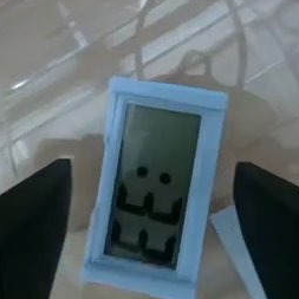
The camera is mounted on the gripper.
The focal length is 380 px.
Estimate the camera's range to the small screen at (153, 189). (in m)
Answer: 0.124 metres from the camera.
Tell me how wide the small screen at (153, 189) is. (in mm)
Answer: Roughly 36 millimetres.
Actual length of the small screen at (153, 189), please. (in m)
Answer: Somewhere around 0.066 metres.
